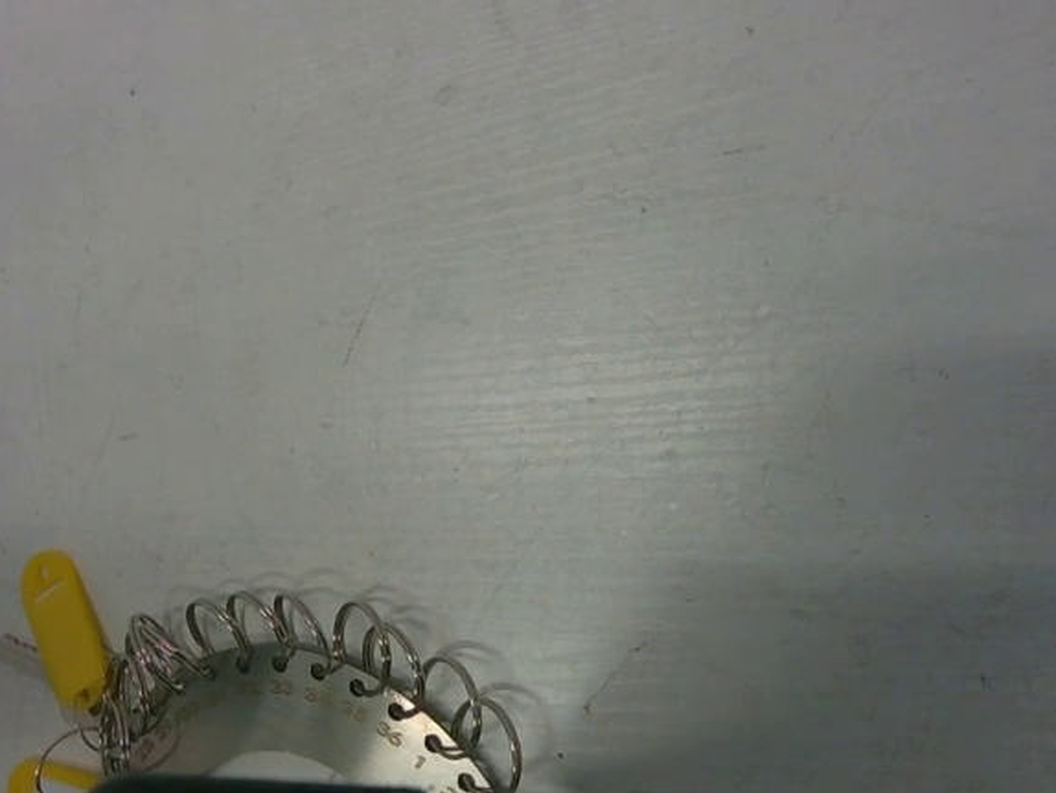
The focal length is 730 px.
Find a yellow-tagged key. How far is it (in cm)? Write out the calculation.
Location: (56, 602)
Endpoints: (40, 552), (91, 708)
Apparent size = sqrt((91 - 40)^2 + (708 - 552)^2) = 164 px
Actual size ≈ 4.6 cm
Depth = focal length * actual size / apparent size = 730 * 4.6 / 164 = 20.5 cm
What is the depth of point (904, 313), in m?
0.124
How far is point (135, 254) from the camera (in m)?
0.183
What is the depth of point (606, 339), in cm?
14.2
